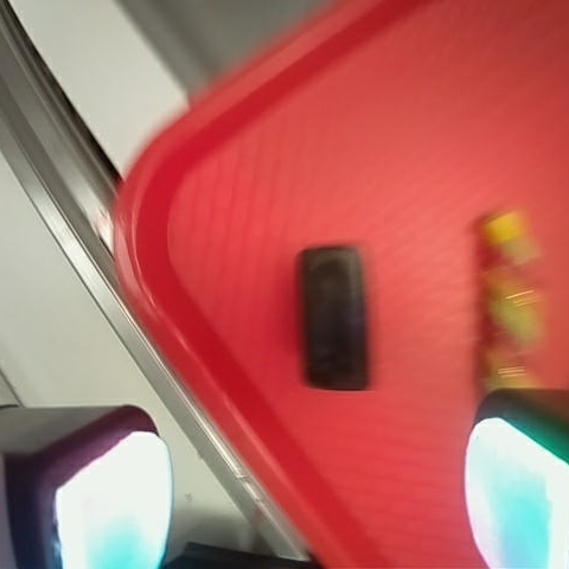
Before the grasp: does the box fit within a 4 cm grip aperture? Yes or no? yes
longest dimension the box 6.2 cm
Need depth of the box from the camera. 16.6 cm
